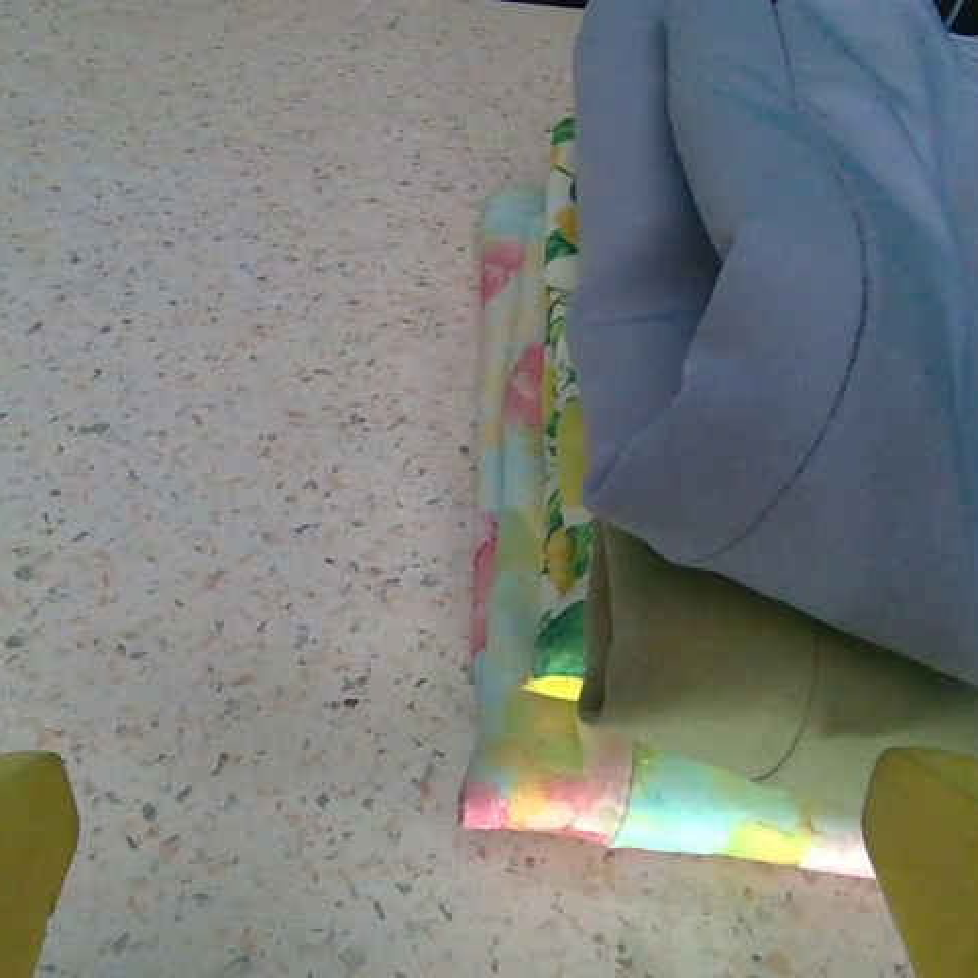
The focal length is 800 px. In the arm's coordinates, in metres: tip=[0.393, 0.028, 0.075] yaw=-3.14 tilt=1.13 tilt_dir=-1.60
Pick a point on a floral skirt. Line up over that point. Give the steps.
Floral skirt: at (559, 473)
Spot straight below the gripper: (447, 910)
Offset right in the image: about 0.019 m
Offset up in the image: about 0.065 m
Image right, in the arm's axes = (cos(yaw), sin(yaw)) = (cos(-3.14), sin(-3.14)) = (-1.000, -0.002)
Image up, in the arm's axes = (-sin(yaw), cos(yaw)) = (0.002, -1.000)
Move = offset right * image right + offset up * image up = 0.019 * (-1.000, -0.002) + 0.065 * (0.002, -1.000) = (-0.019, -0.065) m
Goal = tip + move = (0.393, 0.028) + (-0.019, -0.065) = (0.374, -0.037) m
Length of the move = sqrt((-0.019)^2 + (-0.065)^2) = 0.068 m
Already lined up (within 0.02 m)? 0.068 >= 0.02, so no
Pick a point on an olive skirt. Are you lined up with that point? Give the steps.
Olive skirt: at (697, 673)
Spot straight below the gripper: (447, 910)
Offset right in the image: about 0.029 m
Offset up in the image: about 0.014 m
Image right, in the arm's axes = (cos(yaw), sin(yaw)) = (cos(-3.14), sin(-3.14)) = (-1.000, -0.002)
Image up, in the arm's axes = (-sin(yaw), cos(yaw)) = (0.002, -1.000)
Move = offset right * image right + offset up * image up = 0.029 * (-1.000, -0.002) + 0.014 * (0.002, -1.000) = (-0.029, -0.014) m
Goal = tip + move = (0.393, 0.028) + (-0.029, -0.014) = (0.364, 0.014) m
Length of the move = sqrt((-0.029)^2 + (-0.014)^2) = 0.032 m
Lined up (within 0.02 m)? 0.032 >= 0.02, so no
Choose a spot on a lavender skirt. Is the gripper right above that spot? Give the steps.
Lavender skirt: at (820, 306)
Spot straight below the gripper: (447, 910)
Offset right in the image: about 0.039 m
Offset up in the image: about 0.044 m
Image right, in the arm's axes = (cos(yaw), sin(yaw)) = (cos(-3.14), sin(-3.14)) = (-1.000, -0.002)
Image up, in the arm's axes = (-sin(yaw), cos(yaw)) = (0.002, -1.000)
Move = offset right * image right + offset up * image up = 0.039 * (-1.000, -0.002) + 0.044 * (0.002, -1.000) = (-0.039, -0.044) m
Goal = tip + move = (0.393, 0.028) + (-0.039, -0.044) = (0.354, -0.016) m
Length of the move = sqrt((-0.039)^2 + (-0.044)^2) = 0.059 m
Lined up (within 0.02 m)? 0.059 >= 0.02, so no
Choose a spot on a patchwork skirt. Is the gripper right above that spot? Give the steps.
Patchwork skirt: at (504, 612)
Spot straight below the gripper: (447, 910)
Offset right in the image: about 0.010 m
Offset up in the image: about 0.048 m
Image right, in the arm's axes = (cos(yaw), sin(yaw)) = (cos(-3.14), sin(-3.14)) = (-1.000, -0.002)
Image up, in the arm's axes = (-sin(yaw), cos(yaw)) = (0.002, -1.000)
Move = offset right * image right + offset up * image up = 0.010 * (-1.000, -0.002) + 0.048 * (0.002, -1.000) = (-0.010, -0.048) m
Goal = tip + move = (0.393, 0.028) + (-0.010, -0.048) = (0.383, -0.020) m
Length of the move = sqrt((-0.010)^2 + (-0.048)^2) = 0.049 m
Lined up (within 0.02 m)? 0.049 >= 0.02, so no
